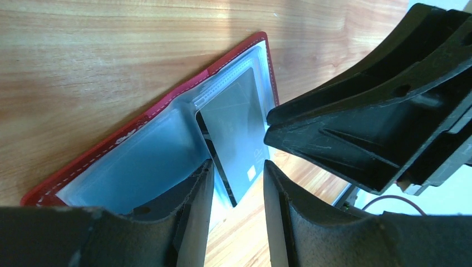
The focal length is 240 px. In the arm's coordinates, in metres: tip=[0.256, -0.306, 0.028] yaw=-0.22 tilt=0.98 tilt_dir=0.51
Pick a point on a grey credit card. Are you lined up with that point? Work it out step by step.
Grey credit card: at (230, 117)
Where the gripper would land if lowered vertically: (224, 158)
Gap right in the image ~ 0.004 m
Gap up in the image ~ 0.027 m
Image right, in the arm's axes = (cos(yaw), sin(yaw)) = (cos(-0.22), sin(-0.22)) = (0.976, -0.218)
Image up, in the arm's axes = (-sin(yaw), cos(yaw)) = (0.218, 0.976)
Move = gap right * image right + gap up * image up = 0.004 * (0.976, -0.218) + 0.027 * (0.218, 0.976) = (0.010, 0.025) m
Goal = tip + move = (0.256, -0.306) + (0.010, 0.025) = (0.266, -0.281) m
Distance to move = sqrt(0.010**2 + 0.025**2) = 0.027 m
Lined up (within 0.02 m)? 0.027 >= 0.02, so no
